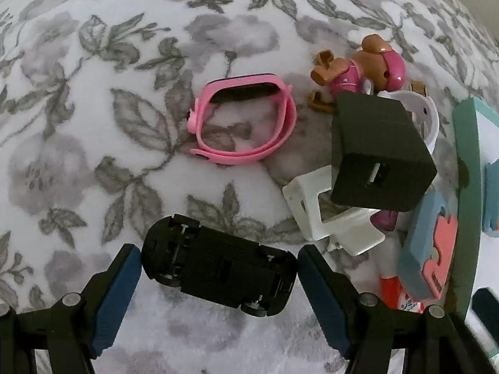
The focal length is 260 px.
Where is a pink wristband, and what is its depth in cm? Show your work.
Position in the image: (231, 89)
Edges: (187, 127), (296, 112)
Apparent size = √((296 − 187)² + (127 − 112)²) = 110 px
True size ≈ 6.4 cm
Depth = focal length × true size ÷ apparent size = 260 × 6.4 ÷ 110 = 15.1 cm
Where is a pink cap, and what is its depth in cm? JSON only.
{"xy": [395, 63], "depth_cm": 12.8}
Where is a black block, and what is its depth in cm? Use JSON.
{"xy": [383, 164], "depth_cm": 8.2}
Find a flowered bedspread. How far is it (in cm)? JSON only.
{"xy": [36, 145], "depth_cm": 15.2}
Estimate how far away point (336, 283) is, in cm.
8.4
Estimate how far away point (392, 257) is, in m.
0.125
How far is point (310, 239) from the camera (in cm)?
12.5
